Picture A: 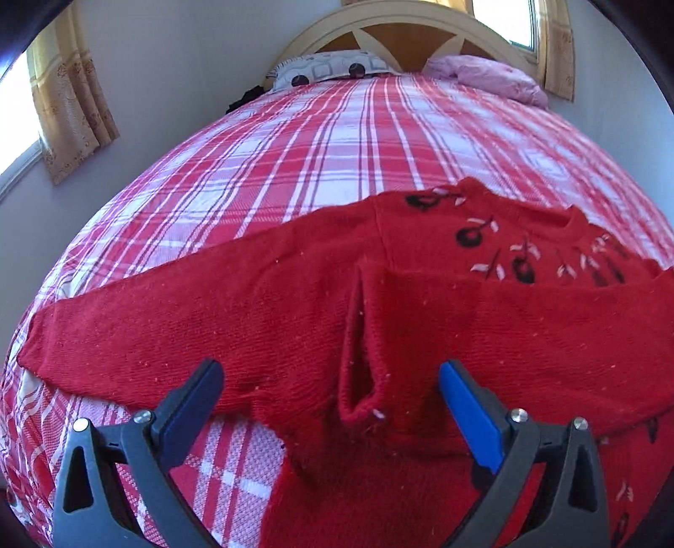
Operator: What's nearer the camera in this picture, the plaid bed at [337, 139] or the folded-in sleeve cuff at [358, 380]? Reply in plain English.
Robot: The nearer one is the folded-in sleeve cuff.
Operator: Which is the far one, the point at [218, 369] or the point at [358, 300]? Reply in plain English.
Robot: The point at [358, 300], I'd say.
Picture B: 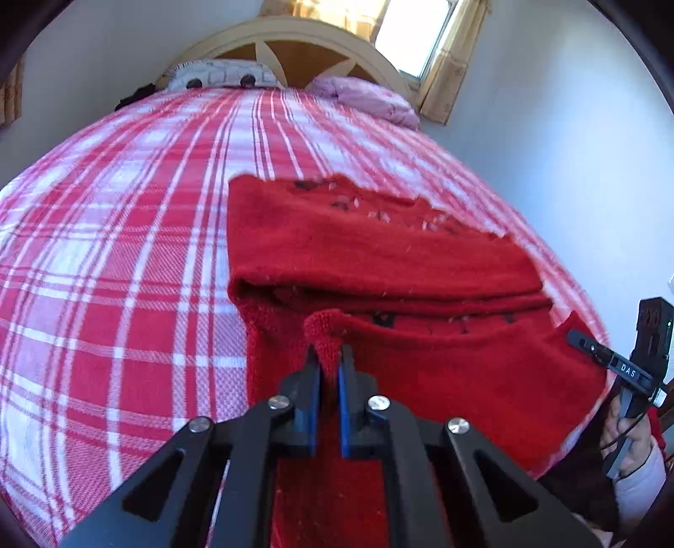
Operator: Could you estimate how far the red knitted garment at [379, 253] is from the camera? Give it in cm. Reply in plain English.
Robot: The camera is 21.4 cm from the red knitted garment at [379, 253].
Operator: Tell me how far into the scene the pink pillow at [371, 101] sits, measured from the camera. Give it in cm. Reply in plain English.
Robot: The depth is 105.5 cm.
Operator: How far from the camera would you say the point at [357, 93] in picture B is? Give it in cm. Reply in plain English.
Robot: I'd estimate 102.2 cm.
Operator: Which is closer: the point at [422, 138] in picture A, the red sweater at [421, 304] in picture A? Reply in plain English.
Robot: The red sweater at [421, 304] in picture A.
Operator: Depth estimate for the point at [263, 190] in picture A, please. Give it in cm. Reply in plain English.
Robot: Roughly 26.0 cm from the viewpoint.
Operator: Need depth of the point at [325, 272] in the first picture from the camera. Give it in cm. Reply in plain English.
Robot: Somewhere near 16.4 cm.
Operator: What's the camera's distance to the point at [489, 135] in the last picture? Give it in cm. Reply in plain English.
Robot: Depth: 156.8 cm.
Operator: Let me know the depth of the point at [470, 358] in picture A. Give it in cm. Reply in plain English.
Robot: About 11.4 cm.
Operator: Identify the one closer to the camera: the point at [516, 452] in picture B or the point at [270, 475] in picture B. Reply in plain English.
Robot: The point at [270, 475] in picture B is closest.
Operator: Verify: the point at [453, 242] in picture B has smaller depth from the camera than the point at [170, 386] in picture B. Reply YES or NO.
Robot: NO
